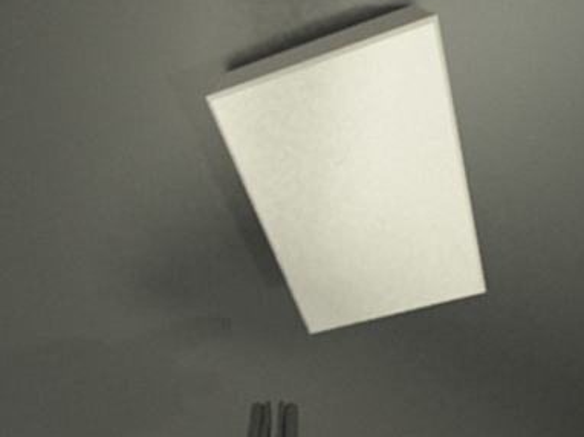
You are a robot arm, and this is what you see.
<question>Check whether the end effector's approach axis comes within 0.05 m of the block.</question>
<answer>nope</answer>
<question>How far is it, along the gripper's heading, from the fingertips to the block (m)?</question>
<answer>~0.019 m</answer>
